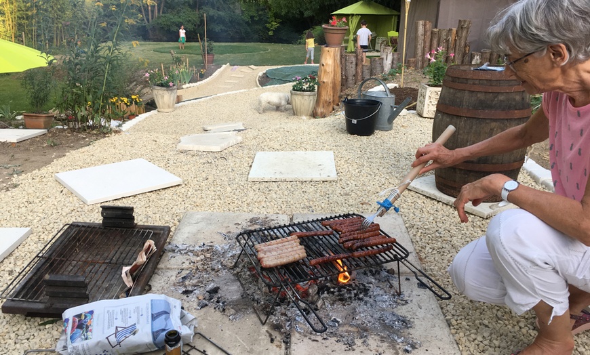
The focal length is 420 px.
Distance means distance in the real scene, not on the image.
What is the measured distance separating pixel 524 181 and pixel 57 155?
5.56m

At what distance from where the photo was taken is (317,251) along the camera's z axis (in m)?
2.44

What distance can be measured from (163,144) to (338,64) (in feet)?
13.3

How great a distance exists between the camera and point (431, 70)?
271 inches

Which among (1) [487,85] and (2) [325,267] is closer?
(2) [325,267]

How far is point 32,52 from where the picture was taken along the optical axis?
377 cm

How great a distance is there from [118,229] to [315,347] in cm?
179

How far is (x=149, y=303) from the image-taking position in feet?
6.93

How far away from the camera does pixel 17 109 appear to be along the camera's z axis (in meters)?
8.60

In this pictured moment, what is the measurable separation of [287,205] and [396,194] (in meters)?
1.57

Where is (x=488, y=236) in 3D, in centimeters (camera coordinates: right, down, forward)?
(88, 27, 191)

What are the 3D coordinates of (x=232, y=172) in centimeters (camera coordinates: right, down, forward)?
(-70, -6, 468)

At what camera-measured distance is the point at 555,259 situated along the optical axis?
5.75 feet

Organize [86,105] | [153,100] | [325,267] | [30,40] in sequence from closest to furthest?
1. [325,267]
2. [86,105]
3. [30,40]
4. [153,100]

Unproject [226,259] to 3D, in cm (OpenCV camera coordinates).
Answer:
(-46, 55, 280)

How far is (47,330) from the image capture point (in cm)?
222

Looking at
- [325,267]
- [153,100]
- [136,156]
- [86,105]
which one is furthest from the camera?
[153,100]

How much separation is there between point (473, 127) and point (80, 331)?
126 inches

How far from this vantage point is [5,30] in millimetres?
9047

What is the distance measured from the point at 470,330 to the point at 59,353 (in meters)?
2.10

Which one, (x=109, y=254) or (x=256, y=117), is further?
(x=256, y=117)

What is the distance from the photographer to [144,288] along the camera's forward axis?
8.10ft

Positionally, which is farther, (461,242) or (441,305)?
(461,242)
